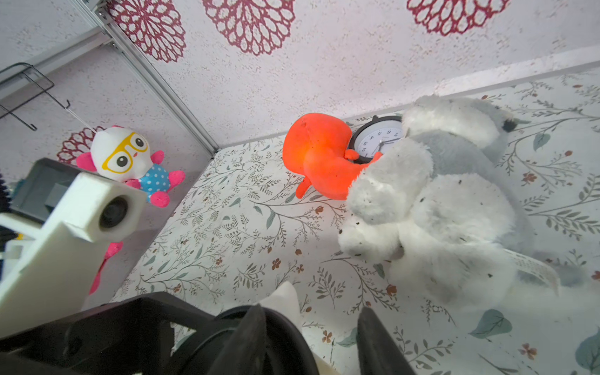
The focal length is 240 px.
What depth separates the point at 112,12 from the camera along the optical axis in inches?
23.64

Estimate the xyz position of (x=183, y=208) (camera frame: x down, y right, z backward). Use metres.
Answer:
(0.051, -0.303, -0.633)

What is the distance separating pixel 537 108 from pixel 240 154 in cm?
61.8

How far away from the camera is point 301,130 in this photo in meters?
0.393

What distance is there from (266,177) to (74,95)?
1.525 ft

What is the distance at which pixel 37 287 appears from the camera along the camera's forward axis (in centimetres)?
11.8

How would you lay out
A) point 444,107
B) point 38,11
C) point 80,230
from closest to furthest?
1. point 80,230
2. point 444,107
3. point 38,11

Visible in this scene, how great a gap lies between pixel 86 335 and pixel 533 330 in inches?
12.36

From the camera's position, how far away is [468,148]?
0.212 metres

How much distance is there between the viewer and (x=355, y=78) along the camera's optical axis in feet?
1.644

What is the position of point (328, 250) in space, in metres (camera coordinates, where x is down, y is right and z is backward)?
(0.085, 0.042, -0.337)

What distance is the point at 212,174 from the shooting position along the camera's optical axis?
682 mm

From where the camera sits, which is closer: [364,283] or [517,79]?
[364,283]

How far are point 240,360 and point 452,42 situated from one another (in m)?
0.518

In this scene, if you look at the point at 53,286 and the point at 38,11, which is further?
the point at 38,11

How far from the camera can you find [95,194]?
128mm

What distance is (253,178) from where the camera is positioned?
55.9 centimetres

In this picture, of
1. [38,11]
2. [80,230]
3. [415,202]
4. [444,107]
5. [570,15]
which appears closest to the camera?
[80,230]

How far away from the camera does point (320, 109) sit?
0.586 m

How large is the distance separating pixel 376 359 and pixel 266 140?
2.028 ft

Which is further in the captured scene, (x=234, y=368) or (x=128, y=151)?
(x=128, y=151)

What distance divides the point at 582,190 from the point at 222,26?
2.105ft

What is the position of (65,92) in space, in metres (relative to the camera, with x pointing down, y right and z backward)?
(-0.193, -0.512, -0.541)
